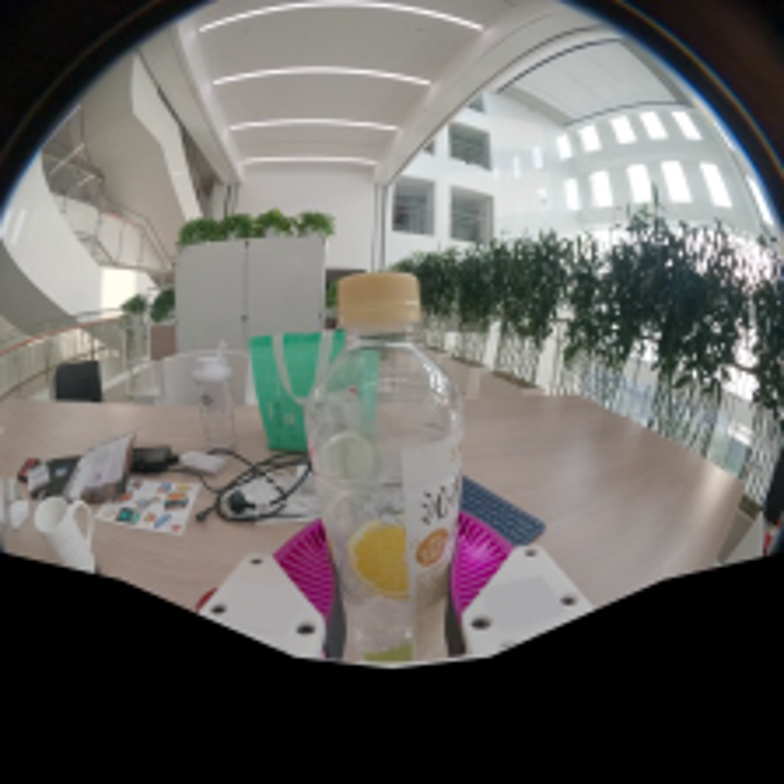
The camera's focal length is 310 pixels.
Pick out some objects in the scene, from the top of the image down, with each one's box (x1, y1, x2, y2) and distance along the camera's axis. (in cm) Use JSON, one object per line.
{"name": "green hanging plant", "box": [294, 210, 336, 238], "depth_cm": 271.2}
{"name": "green hanging plant", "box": [252, 210, 298, 238], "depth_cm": 257.4}
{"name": "green hanging plant", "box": [220, 214, 256, 238], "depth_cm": 247.8}
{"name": "green hanging plant", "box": [178, 217, 224, 248], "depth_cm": 233.8}
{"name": "white cabinet", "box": [175, 238, 326, 354], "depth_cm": 254.9}
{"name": "green hanging plant", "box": [150, 287, 175, 322], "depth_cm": 249.5}
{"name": "green tote bag", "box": [248, 329, 343, 452], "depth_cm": 58.5}
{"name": "clear water bottle", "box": [192, 343, 234, 448], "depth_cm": 54.9}
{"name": "black power adapter", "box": [130, 448, 178, 472], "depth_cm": 47.3}
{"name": "black cable", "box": [196, 448, 312, 522], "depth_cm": 57.9}
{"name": "blue keyboard", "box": [462, 476, 546, 546], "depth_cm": 42.6}
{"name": "sticker sheet", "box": [98, 480, 200, 536], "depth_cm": 38.6}

